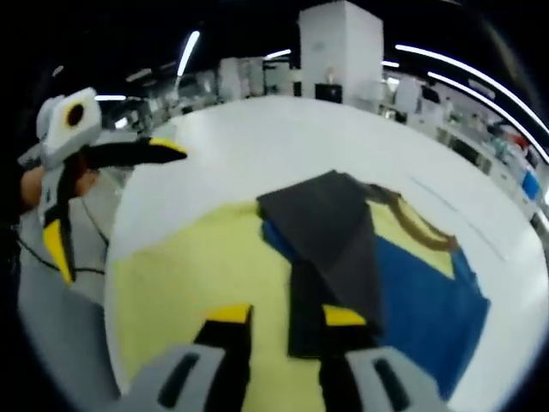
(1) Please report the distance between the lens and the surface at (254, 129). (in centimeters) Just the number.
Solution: 53.6
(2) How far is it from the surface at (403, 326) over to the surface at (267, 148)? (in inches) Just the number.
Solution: 16.5
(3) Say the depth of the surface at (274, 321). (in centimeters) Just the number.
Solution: 13.7
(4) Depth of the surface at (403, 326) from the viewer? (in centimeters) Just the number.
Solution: 11.6
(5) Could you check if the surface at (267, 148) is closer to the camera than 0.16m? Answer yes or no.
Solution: No
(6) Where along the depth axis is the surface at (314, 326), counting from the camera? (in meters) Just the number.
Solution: 0.128
